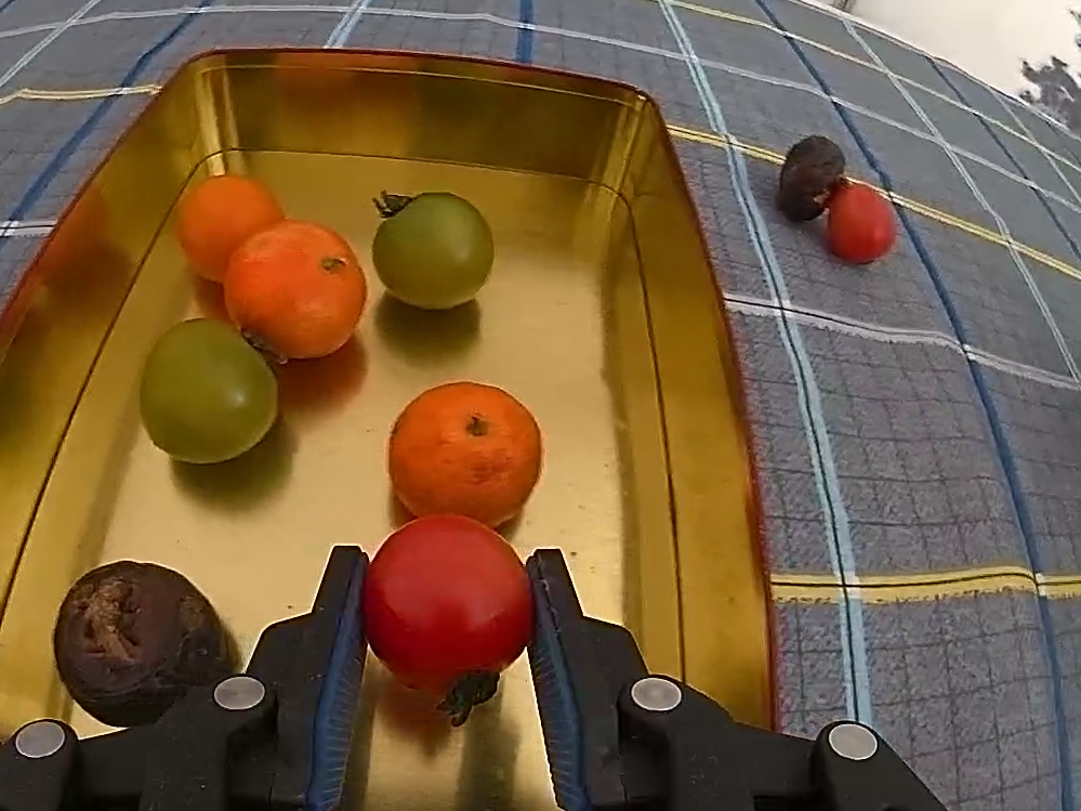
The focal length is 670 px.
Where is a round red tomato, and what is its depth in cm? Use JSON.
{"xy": [448, 605], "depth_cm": 9.6}
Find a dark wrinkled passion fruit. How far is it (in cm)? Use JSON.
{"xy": [143, 641], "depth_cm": 12.2}
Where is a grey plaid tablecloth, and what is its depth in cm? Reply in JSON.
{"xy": [927, 484], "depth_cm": 18.5}
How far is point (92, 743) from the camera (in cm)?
6.7
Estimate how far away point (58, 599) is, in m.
0.15
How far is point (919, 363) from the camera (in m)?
0.22
